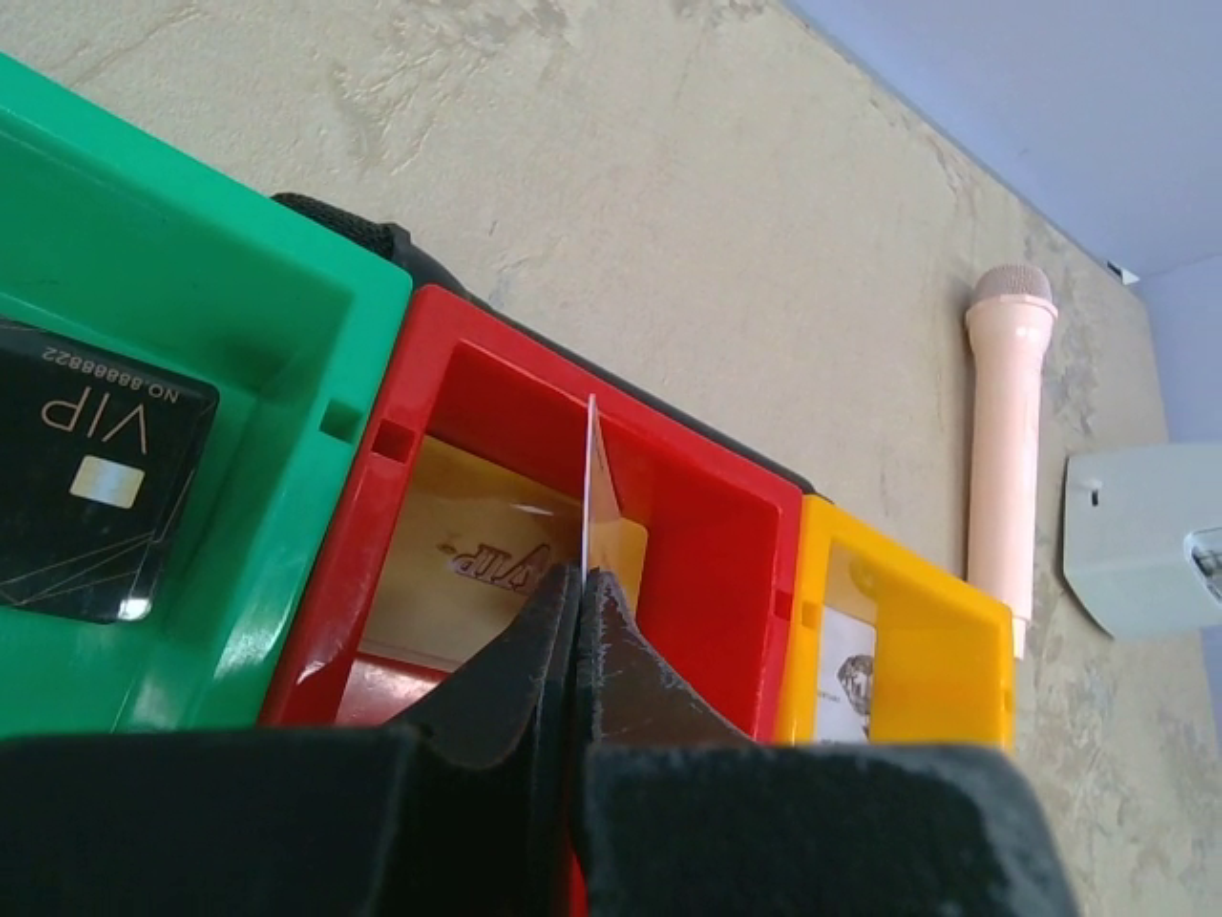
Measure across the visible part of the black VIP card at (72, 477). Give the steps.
Actual span: about 5.3 cm
Edge pixels: (31, 610), (111, 354)
Apparent span = sqrt((111 - 31)^2 + (610 - 354)^2) = 268 px
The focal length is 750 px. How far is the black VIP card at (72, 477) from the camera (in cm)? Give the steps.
Distance = focal length * actual span / apparent span = 750 * 5.3 / 268 = 14.8 cm
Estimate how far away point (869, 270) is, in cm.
40.6
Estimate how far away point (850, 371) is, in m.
0.376
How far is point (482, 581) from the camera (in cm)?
19.8
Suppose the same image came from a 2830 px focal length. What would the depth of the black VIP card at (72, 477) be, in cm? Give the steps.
Distance = focal length * actual span / apparent span = 2830 * 5.3 / 268 = 56.0 cm
